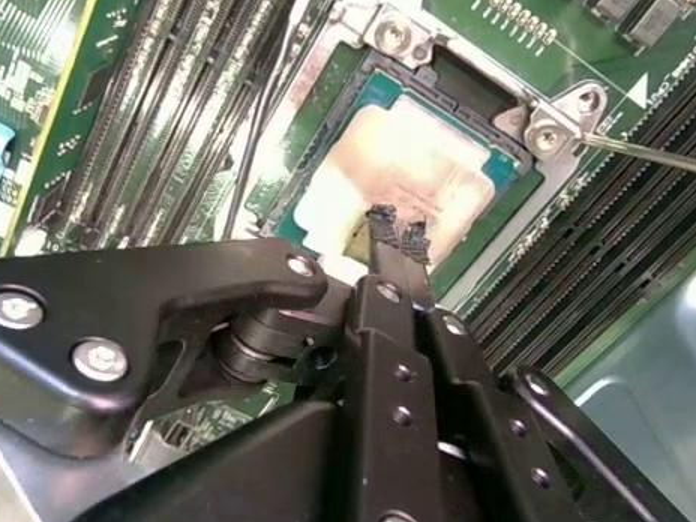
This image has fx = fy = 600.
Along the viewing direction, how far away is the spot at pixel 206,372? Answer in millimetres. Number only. 106
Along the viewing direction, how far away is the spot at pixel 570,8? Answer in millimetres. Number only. 142
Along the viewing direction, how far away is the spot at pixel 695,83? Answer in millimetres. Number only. 148
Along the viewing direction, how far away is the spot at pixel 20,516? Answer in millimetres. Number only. 61
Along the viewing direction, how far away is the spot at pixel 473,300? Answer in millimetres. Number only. 182
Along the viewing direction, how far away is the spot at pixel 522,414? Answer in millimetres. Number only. 99
